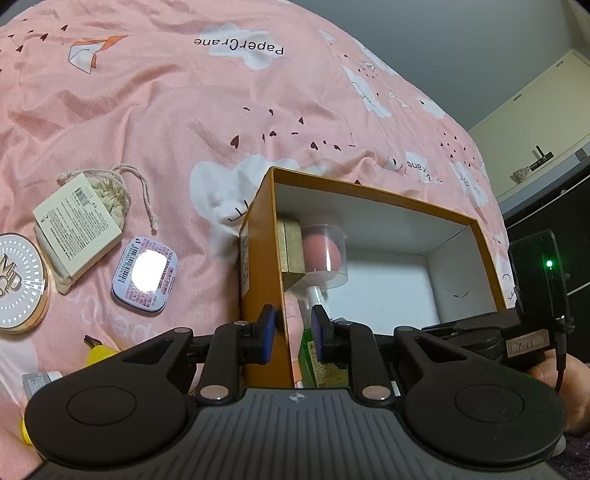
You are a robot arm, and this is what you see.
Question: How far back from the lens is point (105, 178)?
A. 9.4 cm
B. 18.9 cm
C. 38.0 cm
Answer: B

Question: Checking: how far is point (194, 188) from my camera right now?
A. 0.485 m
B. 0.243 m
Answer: B

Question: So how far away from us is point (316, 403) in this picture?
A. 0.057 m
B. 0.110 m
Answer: A

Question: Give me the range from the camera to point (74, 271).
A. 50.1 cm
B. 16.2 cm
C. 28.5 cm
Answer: B

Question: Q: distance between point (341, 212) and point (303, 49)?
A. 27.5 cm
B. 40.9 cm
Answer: B

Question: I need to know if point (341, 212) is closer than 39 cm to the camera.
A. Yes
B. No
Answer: A

